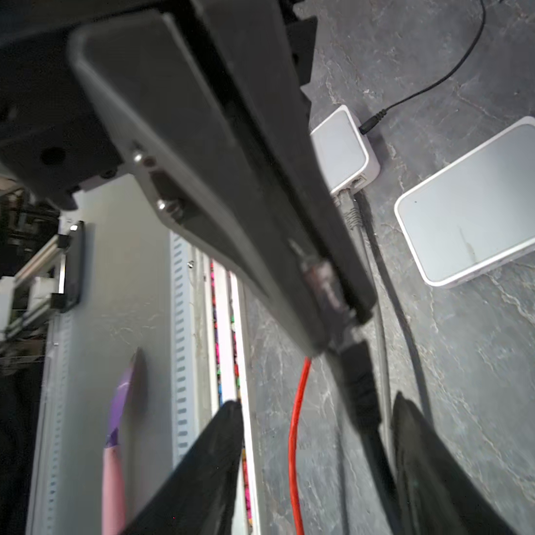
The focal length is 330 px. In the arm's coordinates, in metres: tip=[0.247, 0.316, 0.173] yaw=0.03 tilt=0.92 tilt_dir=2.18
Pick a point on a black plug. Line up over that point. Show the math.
Black plug: at (356, 359)
Where the gripper would land: (453, 364)
Error right in the image ≈ 0.022 m, after correcting for the viewing angle (in raw pixels, the point is left of the landing spot)
Error up in the image ≈ 0.017 m
Image right, in the arm's axes = (cos(yaw), sin(yaw)) = (cos(0.03), sin(0.03)) = (1.000, 0.030)
Image up, in the arm's axes = (-sin(yaw), cos(yaw)) = (-0.030, 1.000)
Move = error right × image right + error up × image up = 0.022 × (1.000, 0.030) + 0.017 × (-0.030, 1.000) = (0.021, 0.018) m
New position = tip + move = (0.247, 0.316) + (0.021, 0.018) = (0.268, 0.334) m
Length of the move = √(0.021² + 0.018²) = 0.028 m
Already lined up (within 0.02 m)? 0.028 ≥ 0.02, so no
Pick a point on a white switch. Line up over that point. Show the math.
White switch: at (496, 198)
Where the gripper would land: (453, 364)
Error right in the image ≈ 0.042 m
Error up in the image ≈ 0.097 m
Image right, in the arm's axes = (cos(yaw), sin(yaw)) = (cos(0.03), sin(0.03)) = (1.000, 0.030)
Image up, in the arm's axes = (-sin(yaw), cos(yaw)) = (-0.030, 1.000)
Move = error right × image right + error up × image up = 0.042 × (1.000, 0.030) + 0.097 × (-0.030, 1.000) = (0.039, 0.098) m
New position = tip + move = (0.247, 0.316) + (0.039, 0.098) = (0.286, 0.414) m
Length of the move = √(0.039² + 0.098²) = 0.105 m
Already lined up (within 0.02 m)? 0.105 ≥ 0.02, so no
